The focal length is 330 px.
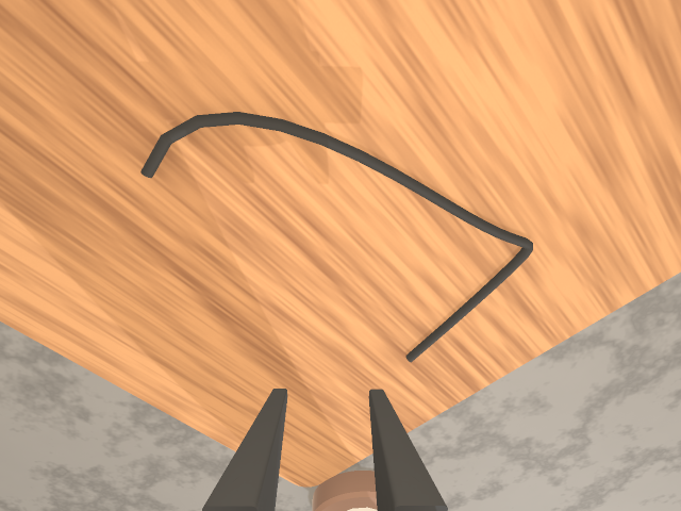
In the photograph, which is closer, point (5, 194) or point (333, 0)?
point (333, 0)

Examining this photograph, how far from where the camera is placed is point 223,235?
193 millimetres

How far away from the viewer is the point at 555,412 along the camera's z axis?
27.3 centimetres

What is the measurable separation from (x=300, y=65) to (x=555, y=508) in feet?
1.508

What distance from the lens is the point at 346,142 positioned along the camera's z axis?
17.2 cm

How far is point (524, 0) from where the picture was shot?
147mm

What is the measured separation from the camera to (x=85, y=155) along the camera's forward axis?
17.1cm

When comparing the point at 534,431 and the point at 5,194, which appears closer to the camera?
the point at 5,194

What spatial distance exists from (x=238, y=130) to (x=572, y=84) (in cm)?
16.7

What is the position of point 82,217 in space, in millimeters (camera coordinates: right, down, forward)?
(-144, -21, 186)

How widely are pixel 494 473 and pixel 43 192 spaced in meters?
0.405

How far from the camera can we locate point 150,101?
161mm

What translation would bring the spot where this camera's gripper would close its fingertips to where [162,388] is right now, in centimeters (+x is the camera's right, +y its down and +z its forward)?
(-12.8, 4.7, 12.4)

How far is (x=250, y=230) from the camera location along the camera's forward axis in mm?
192

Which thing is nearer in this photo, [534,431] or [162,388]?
[162,388]

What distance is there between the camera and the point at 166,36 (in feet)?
0.490

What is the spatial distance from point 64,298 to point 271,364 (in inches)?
5.43

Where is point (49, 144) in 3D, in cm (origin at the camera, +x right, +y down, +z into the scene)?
(-14.7, -5.6, 16.8)

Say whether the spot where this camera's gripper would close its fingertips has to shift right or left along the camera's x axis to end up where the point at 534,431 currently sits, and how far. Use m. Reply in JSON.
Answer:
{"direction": "right", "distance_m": 0.170}

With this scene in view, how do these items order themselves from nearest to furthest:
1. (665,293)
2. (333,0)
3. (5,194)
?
1. (333,0)
2. (5,194)
3. (665,293)

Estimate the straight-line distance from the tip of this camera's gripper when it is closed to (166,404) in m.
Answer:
0.194

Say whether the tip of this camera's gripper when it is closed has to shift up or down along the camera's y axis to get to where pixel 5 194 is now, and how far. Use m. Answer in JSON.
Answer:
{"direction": "up", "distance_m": 0.084}

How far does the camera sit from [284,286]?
21.0 cm

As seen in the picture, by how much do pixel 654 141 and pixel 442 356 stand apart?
17.5 centimetres

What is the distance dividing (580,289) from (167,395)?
30.1cm

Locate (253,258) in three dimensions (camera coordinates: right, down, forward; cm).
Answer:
(-5.2, 0.2, 20.1)

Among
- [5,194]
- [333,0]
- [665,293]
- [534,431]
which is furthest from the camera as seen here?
[534,431]
